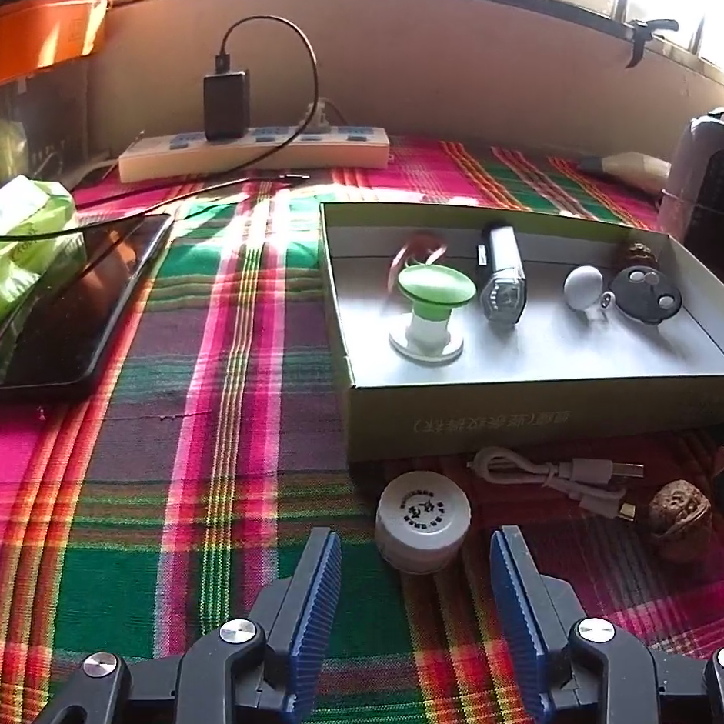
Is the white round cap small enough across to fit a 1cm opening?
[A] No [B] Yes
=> A
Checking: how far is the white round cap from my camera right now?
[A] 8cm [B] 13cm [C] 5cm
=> B
